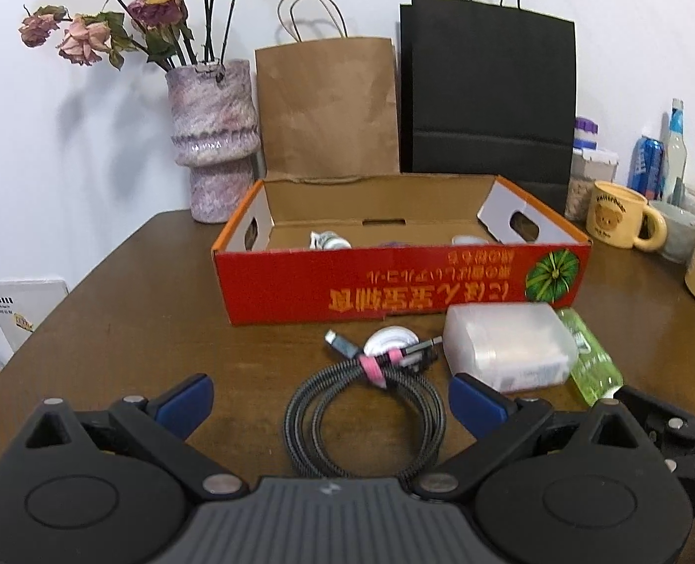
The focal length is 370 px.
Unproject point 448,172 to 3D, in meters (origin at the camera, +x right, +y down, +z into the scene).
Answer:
(0.143, -0.153, 0.491)

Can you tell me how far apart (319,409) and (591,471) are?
0.16 m

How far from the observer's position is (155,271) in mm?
403

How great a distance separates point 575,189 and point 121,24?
2.460 ft

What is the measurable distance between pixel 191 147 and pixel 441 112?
345 millimetres

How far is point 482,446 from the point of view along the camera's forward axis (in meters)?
0.07

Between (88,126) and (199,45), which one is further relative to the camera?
(88,126)

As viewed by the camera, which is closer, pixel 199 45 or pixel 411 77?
pixel 411 77

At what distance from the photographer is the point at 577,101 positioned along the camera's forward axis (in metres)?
0.53

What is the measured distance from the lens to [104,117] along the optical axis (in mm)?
539

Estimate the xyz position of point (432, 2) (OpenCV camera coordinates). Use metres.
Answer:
(0.118, -0.373, 0.380)

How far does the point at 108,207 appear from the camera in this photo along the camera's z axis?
24.78 inches

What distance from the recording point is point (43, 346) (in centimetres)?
27.4

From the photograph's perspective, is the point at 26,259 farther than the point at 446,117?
Yes

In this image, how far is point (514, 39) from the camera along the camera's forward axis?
394 millimetres

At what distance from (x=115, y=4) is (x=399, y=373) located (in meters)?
0.74

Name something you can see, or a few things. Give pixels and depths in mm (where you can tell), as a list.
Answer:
- coiled braided cable (364,425)
- red cardboard box (399,287): 294 mm
- brown paper bag (329,109): 494 mm
- black bag (488,89): 433 mm
- green spray bottle (592,361): 215 mm
- translucent white plastic case (507,346): 220 mm

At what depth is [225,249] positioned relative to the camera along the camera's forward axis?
29.0 cm
